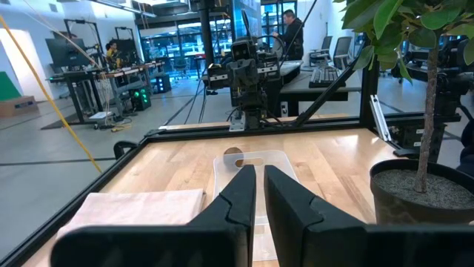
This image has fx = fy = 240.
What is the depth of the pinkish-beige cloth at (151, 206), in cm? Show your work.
Actual size ≈ 22.5 cm
Opposite edges: (75, 215), (201, 201)
Apparent size = √((201 - 75)² + (215 - 201)²) = 127 px
Distance = focal length × actual size / apparent size = 240 × 22.5 / 127 = 42.5 cm
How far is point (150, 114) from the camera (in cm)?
412.4
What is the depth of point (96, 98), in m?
3.869
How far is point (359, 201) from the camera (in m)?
0.427
